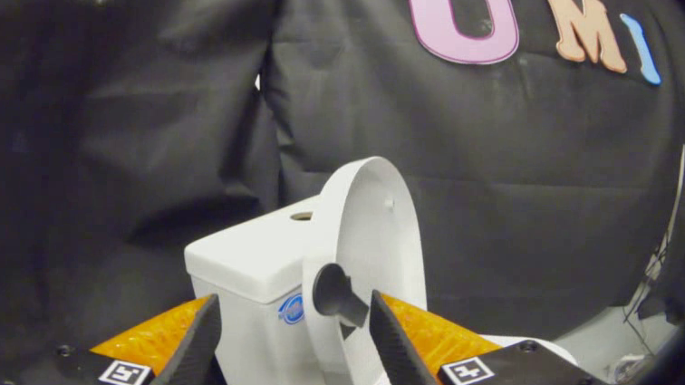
**Question:** Tell me the distance between the surface at 216,47 and the surface at 498,284. Round it.
**Answer:** 92 centimeters

**Question:** Tell me if the surface at 149,190 is nearer to the camera than 14 centimeters. (Y/N)
**Answer:** N

**Question:** From where this photo was taken, how far away is the surface at 408,210? Round it.
**Answer:** 48 centimeters

**Question:** which of the surface at 498,284 and the surface at 216,47 does the camera see from farther away
**Answer:** the surface at 498,284

**Question:** Compared with the surface at 291,345, is the surface at 202,204 farther from the camera? (Y/N)
**Answer:** Y

